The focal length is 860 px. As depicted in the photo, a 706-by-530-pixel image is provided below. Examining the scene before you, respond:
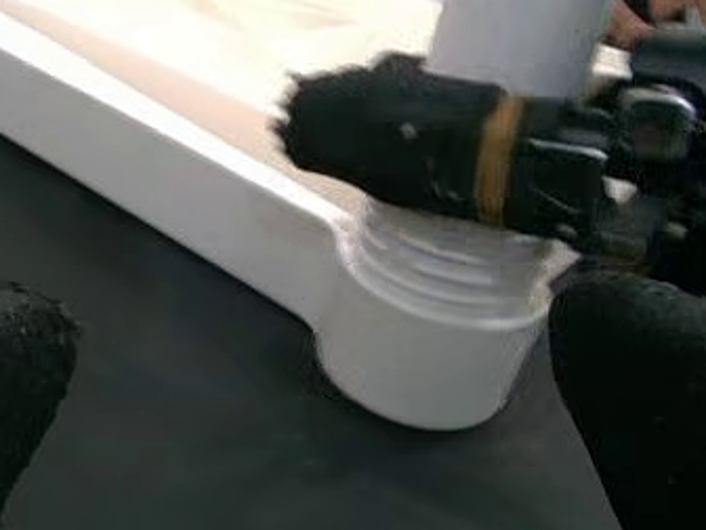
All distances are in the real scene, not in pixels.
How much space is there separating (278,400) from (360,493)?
1.54 inches

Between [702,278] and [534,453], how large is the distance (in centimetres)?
9.6

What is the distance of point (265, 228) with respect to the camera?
298 millimetres

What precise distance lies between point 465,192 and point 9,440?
0.16 metres

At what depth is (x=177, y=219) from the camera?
1.042ft

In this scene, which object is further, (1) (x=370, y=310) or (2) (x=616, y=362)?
(1) (x=370, y=310)

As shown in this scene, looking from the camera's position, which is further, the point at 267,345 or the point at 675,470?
the point at 267,345

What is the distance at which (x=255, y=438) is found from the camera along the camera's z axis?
9.66 inches

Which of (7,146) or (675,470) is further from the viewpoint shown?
(7,146)

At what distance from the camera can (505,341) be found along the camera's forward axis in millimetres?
264

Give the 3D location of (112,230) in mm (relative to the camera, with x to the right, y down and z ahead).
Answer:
(-90, -13, 311)

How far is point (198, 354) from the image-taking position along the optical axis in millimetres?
268

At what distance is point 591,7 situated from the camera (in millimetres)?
228

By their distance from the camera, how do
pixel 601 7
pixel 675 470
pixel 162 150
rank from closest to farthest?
pixel 675 470 < pixel 601 7 < pixel 162 150

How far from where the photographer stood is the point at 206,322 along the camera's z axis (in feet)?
0.93

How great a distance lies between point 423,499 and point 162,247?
0.433 ft

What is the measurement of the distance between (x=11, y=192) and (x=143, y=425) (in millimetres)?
129

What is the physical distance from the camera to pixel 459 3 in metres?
0.23

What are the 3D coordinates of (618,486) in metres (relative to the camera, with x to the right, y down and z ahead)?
(0.027, 0.023, 0.095)

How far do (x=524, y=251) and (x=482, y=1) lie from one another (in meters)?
0.07

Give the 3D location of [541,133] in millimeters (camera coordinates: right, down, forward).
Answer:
(44, -31, 211)

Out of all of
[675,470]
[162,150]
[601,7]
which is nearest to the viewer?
[675,470]

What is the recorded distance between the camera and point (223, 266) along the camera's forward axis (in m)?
0.31
